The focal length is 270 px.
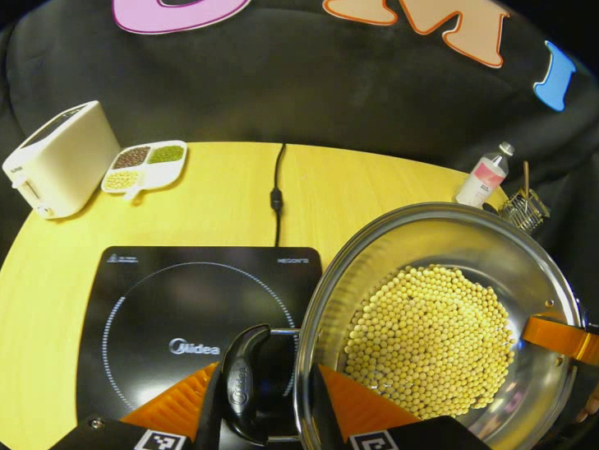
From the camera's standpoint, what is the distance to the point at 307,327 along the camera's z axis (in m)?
0.137

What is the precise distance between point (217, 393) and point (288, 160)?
1.549ft

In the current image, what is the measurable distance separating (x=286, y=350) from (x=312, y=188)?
0.319 metres

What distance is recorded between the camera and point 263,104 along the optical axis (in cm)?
45.8

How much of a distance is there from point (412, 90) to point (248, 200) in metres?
0.398

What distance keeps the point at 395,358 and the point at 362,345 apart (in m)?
0.030

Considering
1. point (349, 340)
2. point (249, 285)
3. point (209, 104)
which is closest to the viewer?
point (349, 340)

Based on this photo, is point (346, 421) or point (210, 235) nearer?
point (346, 421)

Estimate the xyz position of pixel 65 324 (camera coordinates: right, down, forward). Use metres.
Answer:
(-0.306, 0.137, 0.217)

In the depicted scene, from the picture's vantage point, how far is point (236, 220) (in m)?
0.384

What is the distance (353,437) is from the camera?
0.059 metres

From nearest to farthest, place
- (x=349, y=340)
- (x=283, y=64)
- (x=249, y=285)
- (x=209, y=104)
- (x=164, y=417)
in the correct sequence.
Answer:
(x=164, y=417) → (x=349, y=340) → (x=249, y=285) → (x=283, y=64) → (x=209, y=104)

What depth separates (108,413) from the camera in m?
0.137

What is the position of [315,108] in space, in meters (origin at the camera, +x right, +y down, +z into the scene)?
(0.038, -0.261, 0.471)

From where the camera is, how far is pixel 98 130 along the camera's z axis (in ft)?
1.173

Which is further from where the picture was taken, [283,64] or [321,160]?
[321,160]

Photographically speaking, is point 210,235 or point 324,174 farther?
point 324,174

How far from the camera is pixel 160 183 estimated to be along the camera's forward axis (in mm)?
405

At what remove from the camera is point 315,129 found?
1.698 feet

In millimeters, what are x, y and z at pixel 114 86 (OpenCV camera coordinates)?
(-346, -334, 358)

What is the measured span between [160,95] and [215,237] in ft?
1.149

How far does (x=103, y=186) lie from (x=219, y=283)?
0.334 metres

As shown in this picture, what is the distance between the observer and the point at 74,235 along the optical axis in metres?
0.315
